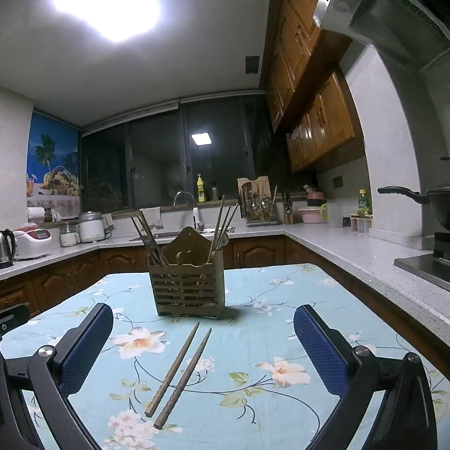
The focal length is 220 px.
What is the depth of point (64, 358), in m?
0.06
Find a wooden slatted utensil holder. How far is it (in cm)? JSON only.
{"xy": [190, 286], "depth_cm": 42.5}
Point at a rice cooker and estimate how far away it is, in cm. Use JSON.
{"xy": [92, 230], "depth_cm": 189.6}
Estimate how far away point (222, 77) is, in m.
1.67
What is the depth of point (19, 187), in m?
1.30
